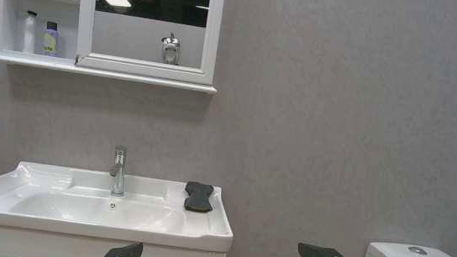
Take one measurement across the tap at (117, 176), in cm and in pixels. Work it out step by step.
Actual size ≈ 19.7 cm
Edge pixels: (116, 196), (119, 145)
Apparent size = √((119 - 116)² + (196 - 145)²) = 51 px
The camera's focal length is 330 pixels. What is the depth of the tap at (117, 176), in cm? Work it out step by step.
Depth = focal length · actual size / apparent size = 330 · 19.7 / 51 = 127.5 cm
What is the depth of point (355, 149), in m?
1.35
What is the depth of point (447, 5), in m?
1.26
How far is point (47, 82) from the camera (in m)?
1.25
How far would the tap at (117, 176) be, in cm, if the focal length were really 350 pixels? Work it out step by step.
Depth = focal length · actual size / apparent size = 350 · 19.7 / 51 = 135.2 cm
